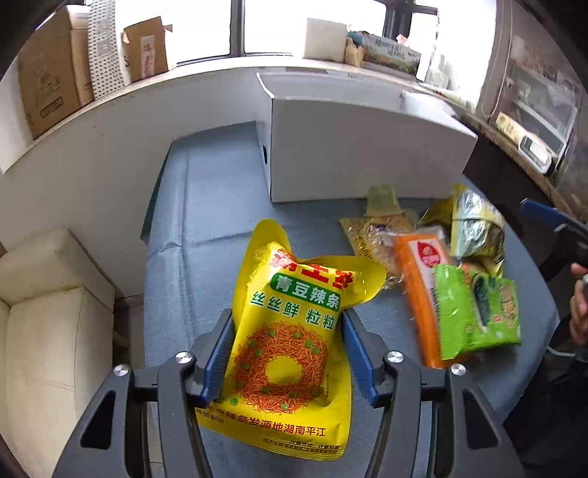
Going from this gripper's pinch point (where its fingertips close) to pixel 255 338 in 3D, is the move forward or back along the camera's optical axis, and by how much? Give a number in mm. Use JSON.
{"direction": "back", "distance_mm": 36}

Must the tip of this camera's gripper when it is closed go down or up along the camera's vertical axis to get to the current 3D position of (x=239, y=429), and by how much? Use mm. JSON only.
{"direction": "down", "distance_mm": 43}

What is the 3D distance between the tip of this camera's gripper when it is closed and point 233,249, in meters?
0.100

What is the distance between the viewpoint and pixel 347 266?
0.412 ft

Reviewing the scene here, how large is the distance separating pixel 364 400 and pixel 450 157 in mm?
306

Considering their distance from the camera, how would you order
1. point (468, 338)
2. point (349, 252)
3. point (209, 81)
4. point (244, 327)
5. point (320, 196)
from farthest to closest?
point (209, 81)
point (320, 196)
point (349, 252)
point (468, 338)
point (244, 327)

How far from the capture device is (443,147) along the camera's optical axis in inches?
8.53

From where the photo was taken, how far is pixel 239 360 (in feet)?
0.297

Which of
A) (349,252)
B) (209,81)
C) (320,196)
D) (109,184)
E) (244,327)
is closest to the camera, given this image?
(244,327)

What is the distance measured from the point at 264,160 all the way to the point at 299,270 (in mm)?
226

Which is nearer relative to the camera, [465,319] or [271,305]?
[271,305]

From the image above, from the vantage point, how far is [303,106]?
6.60 inches

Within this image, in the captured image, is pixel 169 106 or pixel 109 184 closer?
pixel 169 106

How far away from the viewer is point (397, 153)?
8.70 inches

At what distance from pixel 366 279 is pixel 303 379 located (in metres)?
0.063

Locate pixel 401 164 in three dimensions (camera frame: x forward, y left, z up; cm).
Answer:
(23.5, -13.5, 10.9)

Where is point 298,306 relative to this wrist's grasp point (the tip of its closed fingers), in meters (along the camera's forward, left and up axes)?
(-0.029, -0.004, 0.011)

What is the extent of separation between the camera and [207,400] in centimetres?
6.1

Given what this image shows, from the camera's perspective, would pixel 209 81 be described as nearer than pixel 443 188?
No

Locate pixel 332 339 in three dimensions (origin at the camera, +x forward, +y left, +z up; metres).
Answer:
(0.101, -0.020, -0.040)

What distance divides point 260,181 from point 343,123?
0.129 metres

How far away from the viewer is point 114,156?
33.8cm

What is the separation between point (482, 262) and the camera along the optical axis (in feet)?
0.636

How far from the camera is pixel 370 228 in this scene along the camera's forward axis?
21.0 centimetres

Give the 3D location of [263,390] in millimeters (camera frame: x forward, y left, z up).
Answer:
(85, 12, -59)

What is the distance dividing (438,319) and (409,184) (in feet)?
0.629

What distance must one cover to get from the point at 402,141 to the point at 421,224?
96 millimetres
